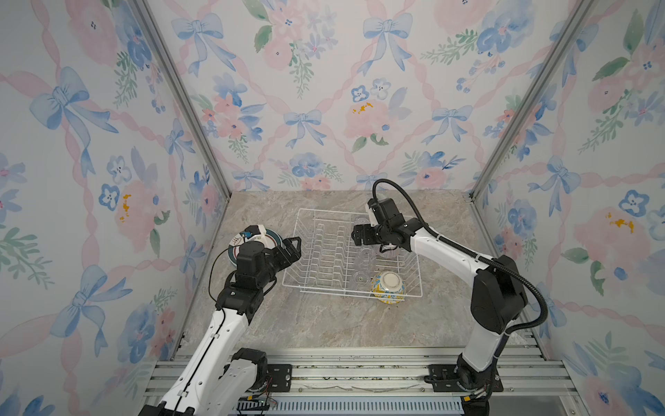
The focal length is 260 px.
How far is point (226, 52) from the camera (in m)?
0.802
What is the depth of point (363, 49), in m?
0.803
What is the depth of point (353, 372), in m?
0.774
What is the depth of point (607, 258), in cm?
64.7
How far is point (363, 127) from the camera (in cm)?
99.9
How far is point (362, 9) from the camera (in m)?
0.727
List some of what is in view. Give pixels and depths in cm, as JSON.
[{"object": "clear faceted glass front", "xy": [361, 279], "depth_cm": 83.7}, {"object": "blue yellow patterned bowl", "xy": [389, 287], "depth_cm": 85.9}, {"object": "aluminium base rail", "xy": [324, 381], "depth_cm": 76.2}]
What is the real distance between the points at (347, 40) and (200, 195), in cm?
77.7
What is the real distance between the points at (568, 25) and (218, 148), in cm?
121.3
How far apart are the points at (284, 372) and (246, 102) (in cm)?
90.0
